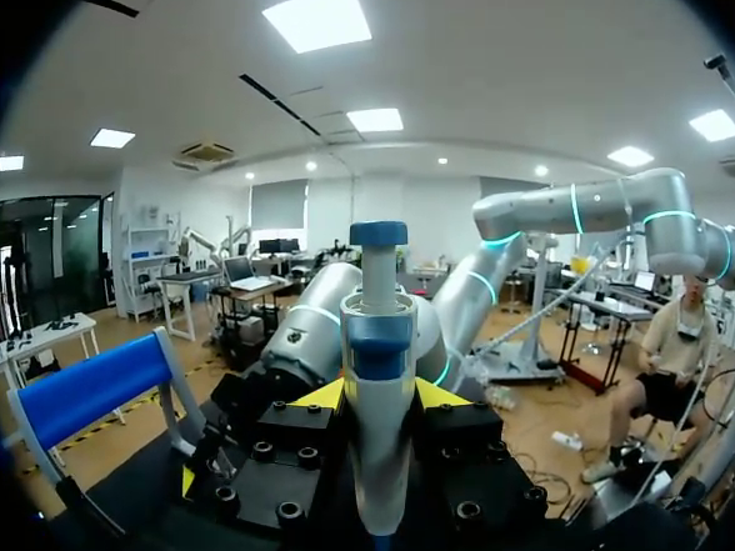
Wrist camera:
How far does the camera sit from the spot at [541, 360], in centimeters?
About 194.6 centimeters.

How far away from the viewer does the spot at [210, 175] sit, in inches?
About 166.1 inches.

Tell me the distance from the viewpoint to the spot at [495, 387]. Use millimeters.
About 1683 millimeters.

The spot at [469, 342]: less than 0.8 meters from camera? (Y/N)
Y.

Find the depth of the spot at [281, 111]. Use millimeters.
About 2475 millimeters.

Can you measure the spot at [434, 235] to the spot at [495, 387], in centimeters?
About 389.9 centimeters.

